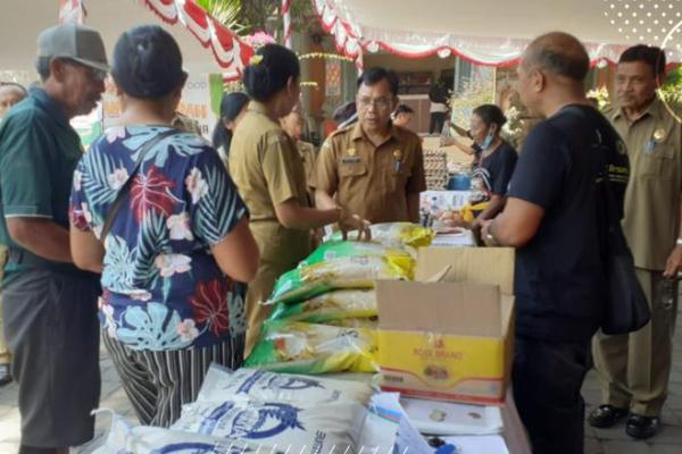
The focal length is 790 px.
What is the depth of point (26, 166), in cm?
226.9
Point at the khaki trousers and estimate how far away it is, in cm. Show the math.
Position in the image: (639, 355)
Opposite edges: (625, 408), (662, 274)
Size in pixels = sqrt((662 - 625)**2 + (408 - 274)**2) = 139 px
Actual size ~ 59.5 cm
Distance = focal length * actual size / size in pixels = 790 * 59.5 / 139 = 338.2 cm
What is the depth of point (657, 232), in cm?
328.6
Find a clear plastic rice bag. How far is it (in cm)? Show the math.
Position in the image: (314, 349)
Opposite edges: (254, 347), (375, 350)
Size in pixels = sqrt((375 - 254)**2 + (350 - 347)**2) = 121 px
Actual size ~ 31.4 cm
Distance = focal length * actual size / size in pixels = 790 * 31.4 / 121 = 205.0 cm
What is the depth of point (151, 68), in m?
1.91
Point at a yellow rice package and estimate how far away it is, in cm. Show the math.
Position in the image: (342, 270)
Opposite edges: (274, 287), (413, 254)
Size in pixels = sqrt((413 - 274)**2 + (287 - 254)**2) = 143 px
Actual size ~ 46.5 cm
Distance = focal length * actual size / size in pixels = 790 * 46.5 / 143 = 256.9 cm
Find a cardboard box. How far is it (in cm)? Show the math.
Position in the image: (449, 327)
Opposite edges: (423, 397), (479, 249)
Size in pixels = sqrt((479 - 423)**2 + (397 - 249)**2) = 158 px
Actual size ~ 37.8 cm
Distance = focal length * actual size / size in pixels = 790 * 37.8 / 158 = 189.0 cm
